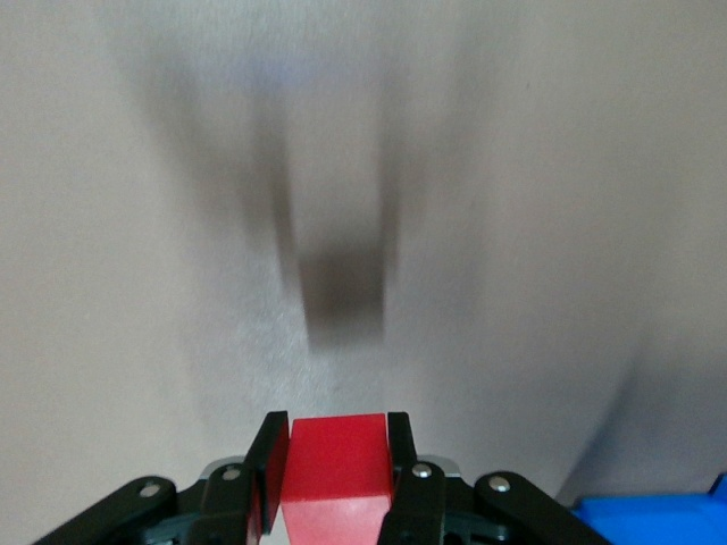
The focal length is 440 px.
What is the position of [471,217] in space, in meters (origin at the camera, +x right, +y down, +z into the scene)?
(0.046, -0.025, 0.191)

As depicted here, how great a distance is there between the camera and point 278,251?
18.6cm

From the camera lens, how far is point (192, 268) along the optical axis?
7.28 inches

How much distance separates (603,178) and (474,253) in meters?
0.064

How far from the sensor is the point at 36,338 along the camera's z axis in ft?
0.622

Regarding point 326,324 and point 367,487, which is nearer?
point 367,487

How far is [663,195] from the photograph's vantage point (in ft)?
0.649

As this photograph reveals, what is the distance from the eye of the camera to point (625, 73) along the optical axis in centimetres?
17.2

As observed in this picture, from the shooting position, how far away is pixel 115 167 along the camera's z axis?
6.46 inches

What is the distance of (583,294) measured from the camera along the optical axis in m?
0.216

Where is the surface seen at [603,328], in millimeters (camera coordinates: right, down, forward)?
(123, 28, 227)

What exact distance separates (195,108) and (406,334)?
0.434 ft

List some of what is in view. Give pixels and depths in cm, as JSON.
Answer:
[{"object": "red cube", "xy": [337, 459], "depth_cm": 14.2}]

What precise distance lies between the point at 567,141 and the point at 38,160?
0.674ft

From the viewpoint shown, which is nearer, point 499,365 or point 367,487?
point 367,487

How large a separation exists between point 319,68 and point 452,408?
0.178 metres

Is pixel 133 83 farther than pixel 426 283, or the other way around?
pixel 426 283

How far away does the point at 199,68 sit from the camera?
15.4cm
